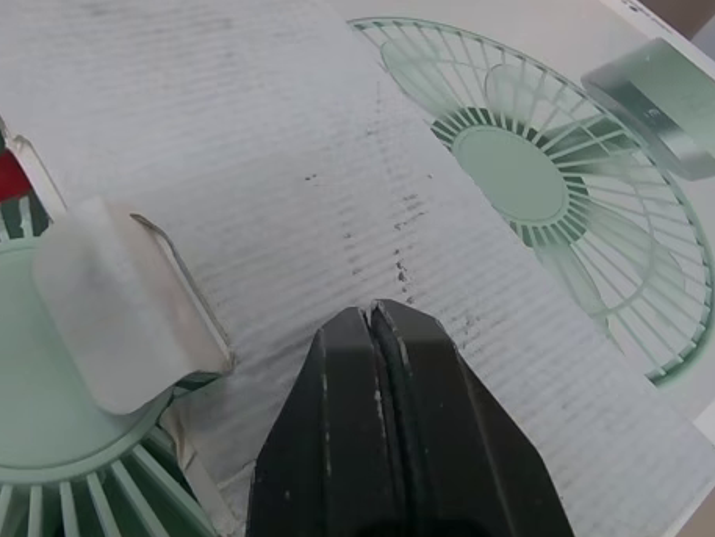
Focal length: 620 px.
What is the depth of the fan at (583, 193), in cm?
16.3
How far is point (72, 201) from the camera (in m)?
0.097
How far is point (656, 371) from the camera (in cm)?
12.6
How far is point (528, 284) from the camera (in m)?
0.123
